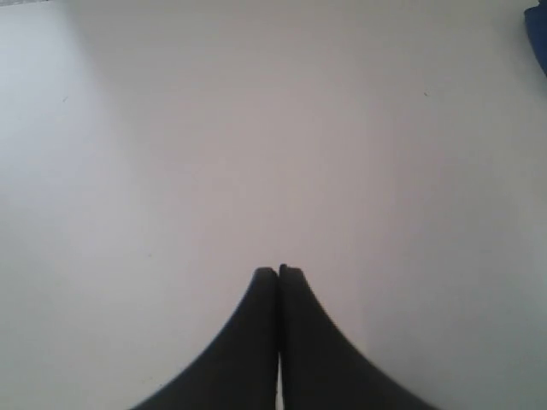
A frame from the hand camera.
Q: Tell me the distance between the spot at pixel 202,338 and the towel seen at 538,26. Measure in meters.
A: 0.433 m
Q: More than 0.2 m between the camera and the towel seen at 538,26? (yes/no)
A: yes
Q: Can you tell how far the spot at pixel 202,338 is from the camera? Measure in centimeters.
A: 23.9 cm
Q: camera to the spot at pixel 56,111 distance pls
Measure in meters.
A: 0.412 m
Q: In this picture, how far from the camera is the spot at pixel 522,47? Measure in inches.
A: 17.3 in
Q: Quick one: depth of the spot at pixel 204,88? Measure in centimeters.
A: 42.4 cm
